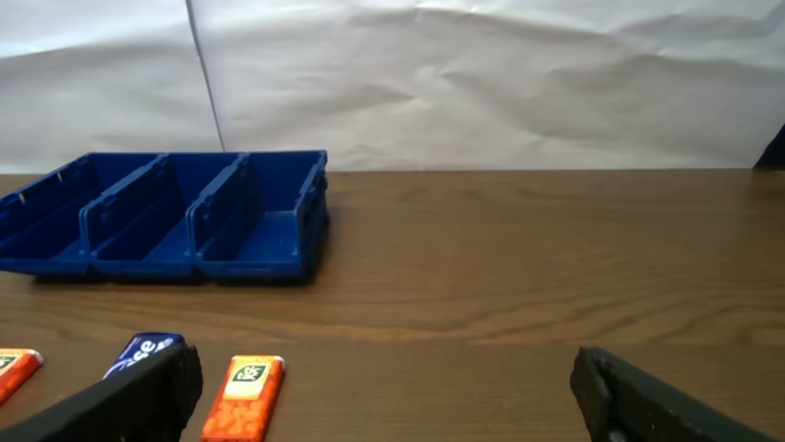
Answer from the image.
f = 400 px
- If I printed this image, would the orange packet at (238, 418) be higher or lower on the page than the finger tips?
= lower
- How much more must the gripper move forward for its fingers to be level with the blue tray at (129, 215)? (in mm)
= 287
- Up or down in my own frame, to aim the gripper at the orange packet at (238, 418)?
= down
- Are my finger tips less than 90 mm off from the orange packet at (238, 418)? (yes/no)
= no
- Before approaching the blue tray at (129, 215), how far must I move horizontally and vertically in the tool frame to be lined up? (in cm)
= left by 27.3, then down by 11.2
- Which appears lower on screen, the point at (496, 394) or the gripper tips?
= the point at (496, 394)
